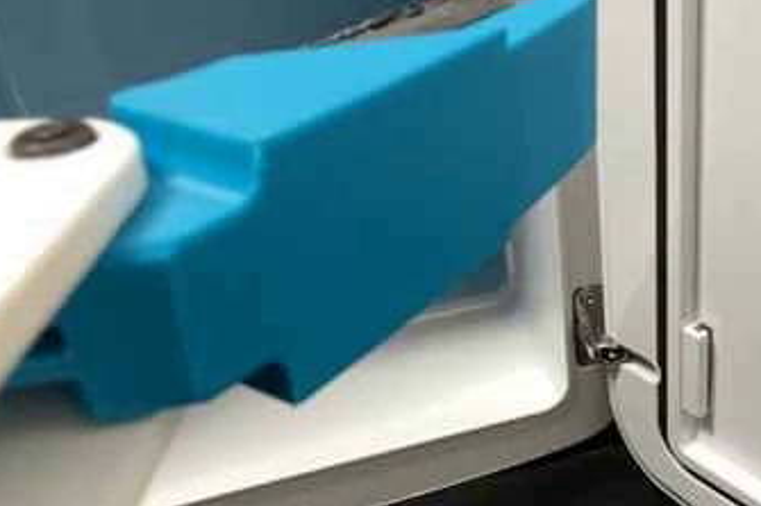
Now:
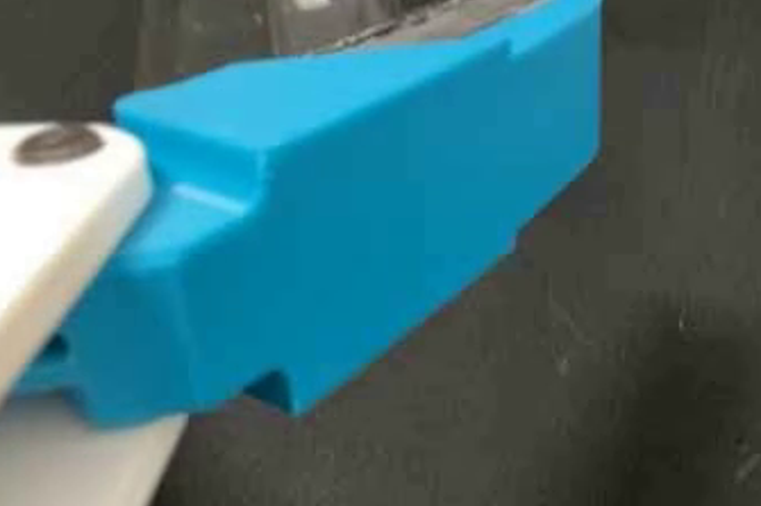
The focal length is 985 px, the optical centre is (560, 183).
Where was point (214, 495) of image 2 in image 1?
out of view
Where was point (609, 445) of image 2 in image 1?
out of view
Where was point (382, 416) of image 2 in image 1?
out of view
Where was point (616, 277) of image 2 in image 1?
out of view
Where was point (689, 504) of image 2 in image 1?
out of view
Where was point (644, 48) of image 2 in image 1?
out of view
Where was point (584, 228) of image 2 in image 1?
out of view
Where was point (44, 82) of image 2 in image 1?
out of view
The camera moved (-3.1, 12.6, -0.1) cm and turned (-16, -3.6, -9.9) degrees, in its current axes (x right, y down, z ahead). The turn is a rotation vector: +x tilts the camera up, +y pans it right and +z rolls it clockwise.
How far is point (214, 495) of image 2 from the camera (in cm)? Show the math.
Same point in image 1: out of view, so can't triangulate
Depth ≈ 21.1 cm
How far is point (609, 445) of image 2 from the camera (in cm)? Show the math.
Same point in image 1: out of view, so can't triangulate
Depth ≈ 22.2 cm
